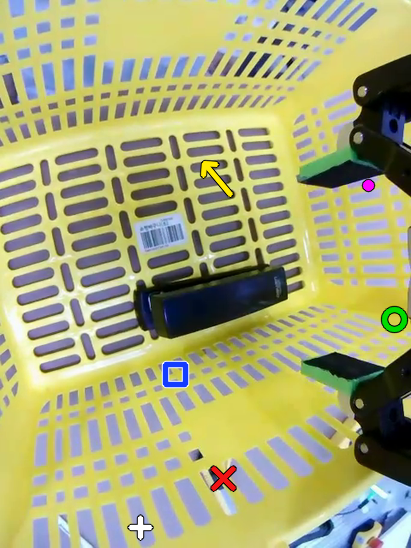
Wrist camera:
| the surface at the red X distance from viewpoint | 11 cm |
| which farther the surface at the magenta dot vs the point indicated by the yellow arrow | the point indicated by the yellow arrow |
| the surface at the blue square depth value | 21 cm |
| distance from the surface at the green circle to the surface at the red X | 18 cm |
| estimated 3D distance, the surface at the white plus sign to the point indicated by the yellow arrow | 26 cm |
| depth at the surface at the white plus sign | 9 cm |
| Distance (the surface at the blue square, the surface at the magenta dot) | 21 cm |
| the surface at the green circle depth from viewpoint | 21 cm |
